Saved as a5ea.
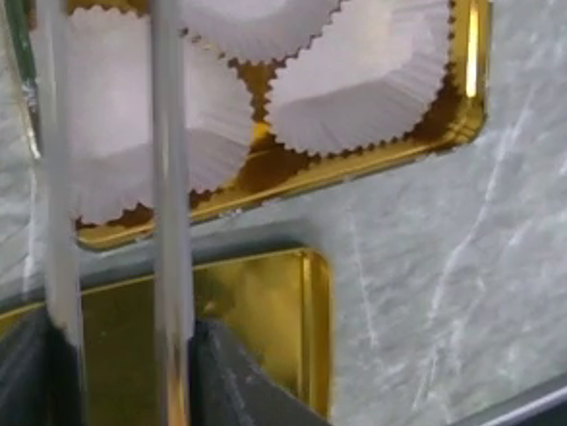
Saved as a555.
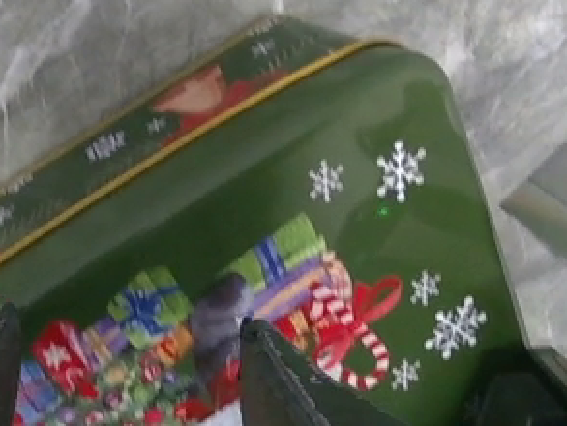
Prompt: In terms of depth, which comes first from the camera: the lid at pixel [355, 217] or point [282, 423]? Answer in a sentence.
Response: Comparing the lid at pixel [355, 217] with point [282, 423], the nearer to the camera is point [282, 423].

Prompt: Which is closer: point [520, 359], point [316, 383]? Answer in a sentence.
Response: The nearer to the camera, of point [520, 359] and point [316, 383], is point [316, 383].

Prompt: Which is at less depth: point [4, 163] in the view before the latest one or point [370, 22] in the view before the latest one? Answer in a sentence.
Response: Measured from the camera, the closer of point [4, 163] in the view before the latest one and point [370, 22] in the view before the latest one is point [4, 163] in the view before the latest one.

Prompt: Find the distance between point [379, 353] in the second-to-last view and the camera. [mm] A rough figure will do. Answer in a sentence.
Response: The distance between the lens and point [379, 353] in the second-to-last view is 413 mm.

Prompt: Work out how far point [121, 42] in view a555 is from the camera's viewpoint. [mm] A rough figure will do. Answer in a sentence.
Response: The depth at point [121, 42] in view a555 is 203 mm.

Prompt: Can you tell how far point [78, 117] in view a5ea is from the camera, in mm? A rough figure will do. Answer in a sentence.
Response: From where the picture was taken, point [78, 117] in view a5ea is about 272 mm away.

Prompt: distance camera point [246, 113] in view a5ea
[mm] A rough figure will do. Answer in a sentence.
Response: The distance from the camera to point [246, 113] in view a5ea is 292 mm.

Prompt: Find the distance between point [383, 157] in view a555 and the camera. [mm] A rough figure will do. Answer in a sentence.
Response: As far as I can tell, point [383, 157] in view a555 is 177 mm from the camera.

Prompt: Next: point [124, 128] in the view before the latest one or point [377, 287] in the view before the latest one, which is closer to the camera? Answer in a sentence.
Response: Comparing how far point [124, 128] in the view before the latest one and point [377, 287] in the view before the latest one are from the camera, the nearer is point [124, 128] in the view before the latest one.

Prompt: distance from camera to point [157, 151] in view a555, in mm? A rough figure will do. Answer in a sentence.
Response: Point [157, 151] in view a555 lies at roughly 169 mm from the camera.

